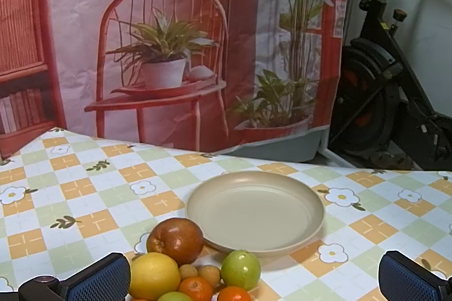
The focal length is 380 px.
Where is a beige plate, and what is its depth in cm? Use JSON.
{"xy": [253, 210], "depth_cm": 56.3}
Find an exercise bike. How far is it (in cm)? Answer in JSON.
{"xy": [384, 111], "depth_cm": 143.3}
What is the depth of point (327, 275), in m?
0.45
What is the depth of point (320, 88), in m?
1.46
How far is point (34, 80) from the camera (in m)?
0.88
